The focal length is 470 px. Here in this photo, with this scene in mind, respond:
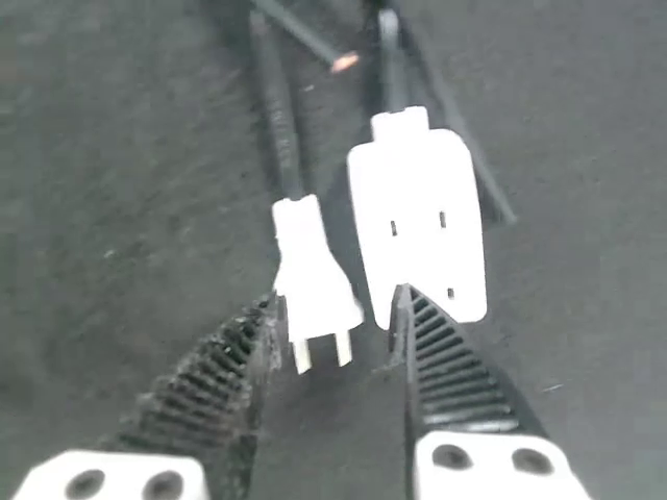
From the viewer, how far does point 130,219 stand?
4.75 inches

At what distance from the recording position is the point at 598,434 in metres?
0.198

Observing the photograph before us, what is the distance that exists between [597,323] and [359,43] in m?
0.131

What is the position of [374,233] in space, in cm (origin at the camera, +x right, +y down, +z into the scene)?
(0.9, -0.5, 13.1)

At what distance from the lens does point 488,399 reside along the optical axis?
0.089 metres

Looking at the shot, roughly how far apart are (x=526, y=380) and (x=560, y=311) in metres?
0.029

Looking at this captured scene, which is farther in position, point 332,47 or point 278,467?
point 278,467

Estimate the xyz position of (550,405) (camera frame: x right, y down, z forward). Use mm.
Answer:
(80, 60, 184)

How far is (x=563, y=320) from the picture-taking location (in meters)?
0.168

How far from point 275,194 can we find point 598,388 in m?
0.150

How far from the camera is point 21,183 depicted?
4.40 inches

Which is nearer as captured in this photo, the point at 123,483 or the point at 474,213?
the point at 123,483

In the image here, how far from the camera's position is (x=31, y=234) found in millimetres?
117

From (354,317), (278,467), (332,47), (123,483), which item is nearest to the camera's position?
(123,483)

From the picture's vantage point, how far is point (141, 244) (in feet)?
0.406

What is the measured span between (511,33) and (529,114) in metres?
0.023

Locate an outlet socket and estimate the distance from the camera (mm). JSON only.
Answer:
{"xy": [422, 223], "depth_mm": 132}

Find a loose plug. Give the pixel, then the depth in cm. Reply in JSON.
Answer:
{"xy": [311, 279], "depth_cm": 13.3}

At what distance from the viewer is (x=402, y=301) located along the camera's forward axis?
0.118 m
